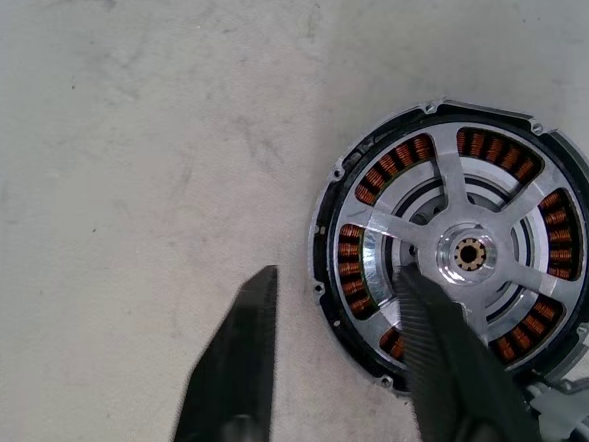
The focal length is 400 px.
The distance from the camera to the grey spoked rotor near 445,207 is 11.6 centimeters.
Point 76,211 lies at roughly 14.5 centimeters from the camera.
Between point 159,113 and the motor housing near 462,252, the one more in the foreground is the motor housing near 462,252.
The depth of point 134,247 is 14.6 centimeters.
Looking at point 271,302 and point 34,114, the camera sits closer to point 271,302.
The direct distance between the motor housing near 462,252 and the grey spoked rotor near 445,207 works out to 1.4 centimeters.
The distance from the camera to point 247,33 comes out to 15.5 centimeters.
